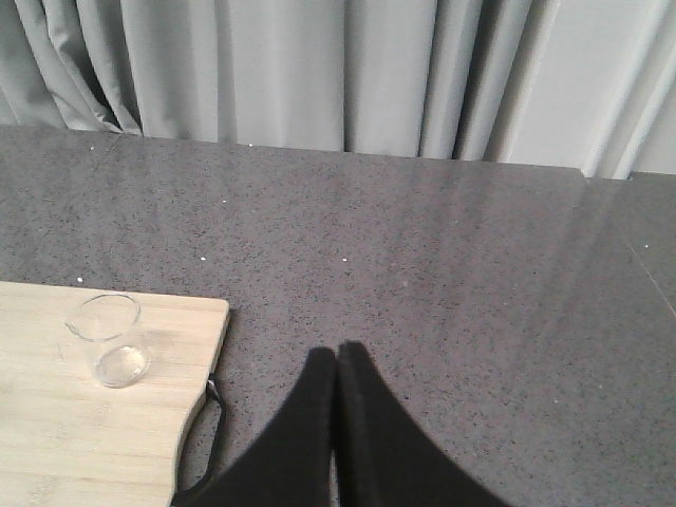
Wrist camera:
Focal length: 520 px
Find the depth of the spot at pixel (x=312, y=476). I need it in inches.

Approximately 2.7in.

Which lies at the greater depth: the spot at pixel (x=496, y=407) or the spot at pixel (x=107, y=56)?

The spot at pixel (x=107, y=56).

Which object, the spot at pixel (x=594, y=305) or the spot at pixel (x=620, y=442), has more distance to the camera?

The spot at pixel (x=594, y=305).

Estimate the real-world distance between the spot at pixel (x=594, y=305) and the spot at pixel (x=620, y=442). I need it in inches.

Approximately 6.3in.

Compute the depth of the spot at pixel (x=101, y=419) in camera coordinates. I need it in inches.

Approximately 15.1in.

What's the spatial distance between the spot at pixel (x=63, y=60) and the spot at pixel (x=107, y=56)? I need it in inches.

Approximately 2.1in.

